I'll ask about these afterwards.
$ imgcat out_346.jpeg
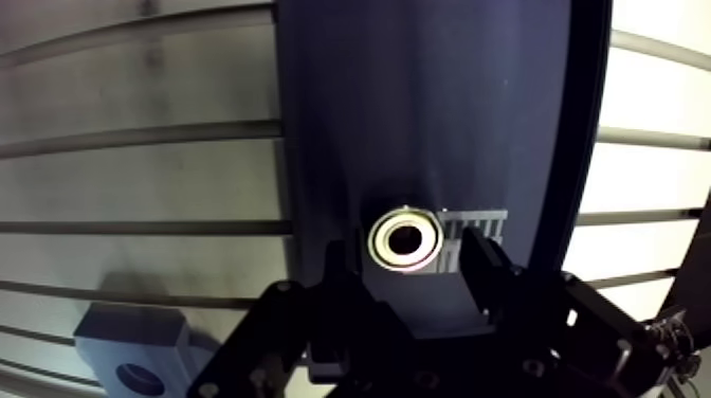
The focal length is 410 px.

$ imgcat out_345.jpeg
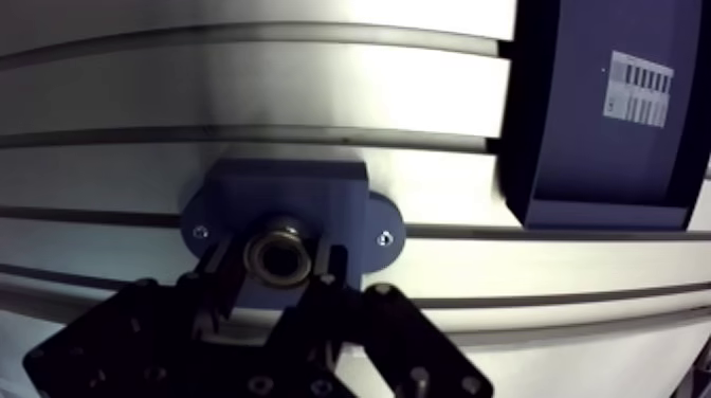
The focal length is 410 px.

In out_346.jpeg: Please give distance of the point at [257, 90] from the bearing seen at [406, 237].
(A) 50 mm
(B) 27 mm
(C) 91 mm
(C)
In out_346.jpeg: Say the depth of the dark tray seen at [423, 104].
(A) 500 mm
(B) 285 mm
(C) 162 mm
(C)
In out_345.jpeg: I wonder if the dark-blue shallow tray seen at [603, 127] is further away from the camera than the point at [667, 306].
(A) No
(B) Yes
(A)
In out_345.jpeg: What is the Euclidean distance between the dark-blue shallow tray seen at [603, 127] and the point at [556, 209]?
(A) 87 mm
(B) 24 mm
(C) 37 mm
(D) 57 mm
(D)
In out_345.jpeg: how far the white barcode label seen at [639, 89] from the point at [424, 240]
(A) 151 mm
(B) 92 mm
(A)
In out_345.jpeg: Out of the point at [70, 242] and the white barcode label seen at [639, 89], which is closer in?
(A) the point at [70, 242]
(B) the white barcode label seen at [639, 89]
(B)
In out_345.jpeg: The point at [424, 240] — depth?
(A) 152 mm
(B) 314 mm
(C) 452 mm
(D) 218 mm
(D)
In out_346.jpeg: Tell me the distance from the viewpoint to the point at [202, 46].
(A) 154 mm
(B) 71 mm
(A)
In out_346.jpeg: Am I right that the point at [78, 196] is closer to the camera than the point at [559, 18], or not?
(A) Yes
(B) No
(B)
